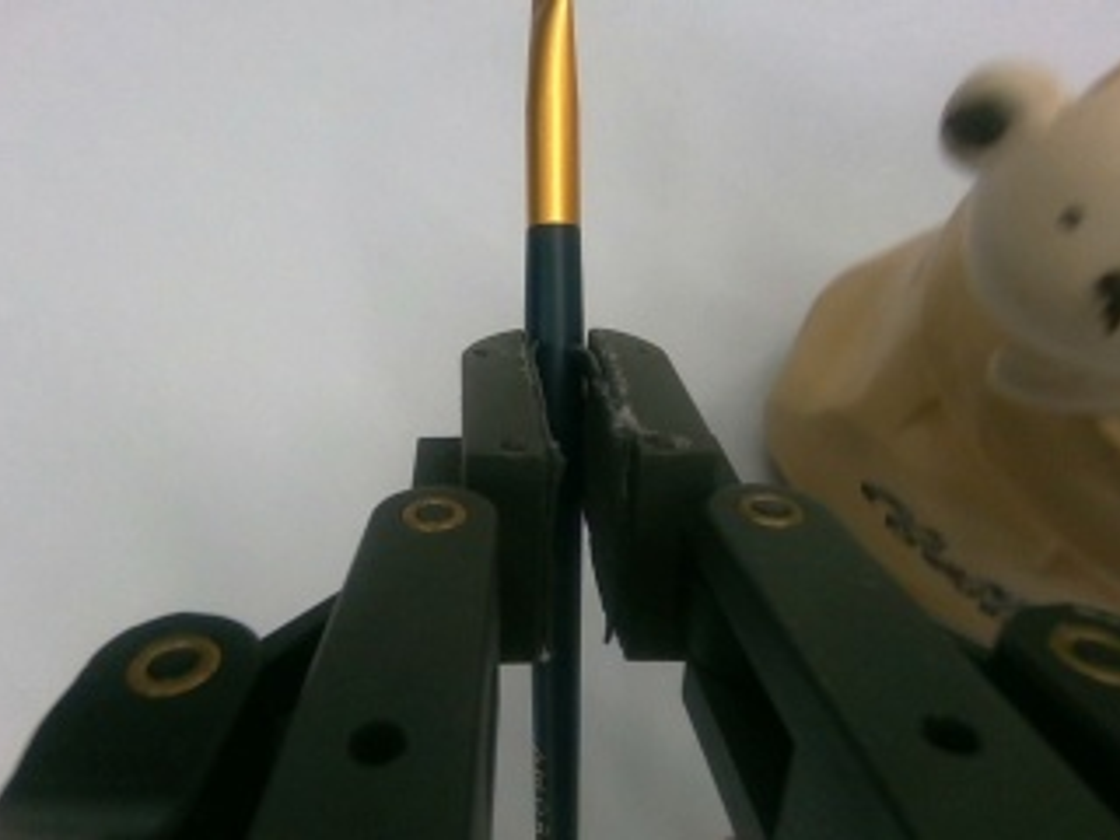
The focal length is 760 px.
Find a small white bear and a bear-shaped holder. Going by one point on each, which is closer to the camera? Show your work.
Small white bear: pixel (1104, 225), depth ≈ 6.5 cm
Bear-shaped holder: pixel (1006, 404), depth ≈ 8.9 cm
Depths: 6.5 < 8.9
Closer to the camera: small white bear
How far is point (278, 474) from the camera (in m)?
0.166
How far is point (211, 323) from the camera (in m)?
0.177
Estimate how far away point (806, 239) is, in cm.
17.2
